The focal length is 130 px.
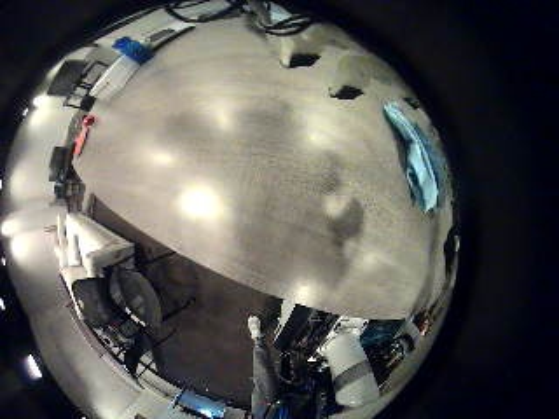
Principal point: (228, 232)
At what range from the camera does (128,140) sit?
208 millimetres

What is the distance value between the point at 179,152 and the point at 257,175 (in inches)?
5.02

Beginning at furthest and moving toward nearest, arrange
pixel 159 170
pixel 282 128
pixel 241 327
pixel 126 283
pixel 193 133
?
pixel 241 327 → pixel 126 283 → pixel 159 170 → pixel 193 133 → pixel 282 128

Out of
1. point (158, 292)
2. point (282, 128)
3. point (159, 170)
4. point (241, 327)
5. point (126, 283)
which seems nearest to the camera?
point (282, 128)

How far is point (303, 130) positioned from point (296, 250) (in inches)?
6.26

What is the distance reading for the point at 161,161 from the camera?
188 mm

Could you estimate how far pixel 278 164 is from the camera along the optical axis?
144 mm

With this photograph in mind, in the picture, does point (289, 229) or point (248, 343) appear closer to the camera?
point (289, 229)

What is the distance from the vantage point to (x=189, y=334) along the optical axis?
132.5 cm

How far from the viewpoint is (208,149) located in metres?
0.164

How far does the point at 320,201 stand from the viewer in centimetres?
13.6

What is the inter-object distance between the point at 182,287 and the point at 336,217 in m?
1.340

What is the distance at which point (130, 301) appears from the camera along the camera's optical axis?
2.720 feet

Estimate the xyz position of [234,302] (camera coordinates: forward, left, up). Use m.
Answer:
(1.067, -0.065, -0.624)

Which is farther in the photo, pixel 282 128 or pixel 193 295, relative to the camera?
pixel 193 295

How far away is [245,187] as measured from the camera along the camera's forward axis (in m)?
0.159

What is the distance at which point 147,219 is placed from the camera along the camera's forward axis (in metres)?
0.210

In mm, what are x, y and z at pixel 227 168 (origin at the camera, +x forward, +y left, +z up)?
(161, -1, 84)

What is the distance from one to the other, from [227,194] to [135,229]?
1.427m

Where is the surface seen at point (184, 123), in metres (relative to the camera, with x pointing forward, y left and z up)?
(0.168, 0.071, 0.180)

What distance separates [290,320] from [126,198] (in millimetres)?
887

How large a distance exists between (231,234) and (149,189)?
165 millimetres

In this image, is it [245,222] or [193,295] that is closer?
[245,222]
